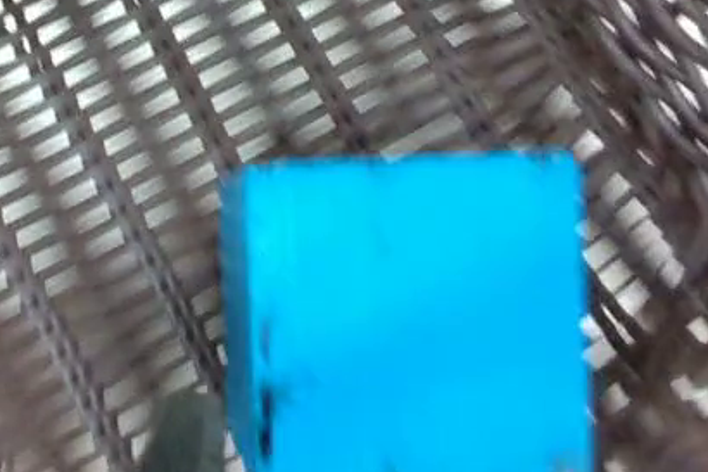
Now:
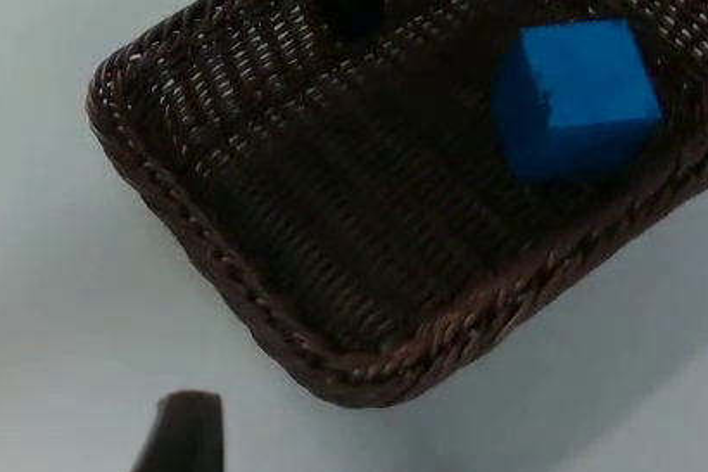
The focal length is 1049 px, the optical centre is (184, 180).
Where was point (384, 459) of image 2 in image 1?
out of view
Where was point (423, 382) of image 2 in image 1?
out of view
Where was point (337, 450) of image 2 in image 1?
out of view
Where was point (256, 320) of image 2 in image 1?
out of view
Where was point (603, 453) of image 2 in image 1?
out of view
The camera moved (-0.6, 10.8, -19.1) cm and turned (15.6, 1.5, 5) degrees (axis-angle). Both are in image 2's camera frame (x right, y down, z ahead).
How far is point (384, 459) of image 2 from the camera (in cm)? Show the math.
Match in image 1: out of view, so can't triangulate
Depth ≈ 43.7 cm
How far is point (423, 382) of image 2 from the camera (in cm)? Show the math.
Match in image 1: out of view, so can't triangulate
Depth ≈ 38.5 cm
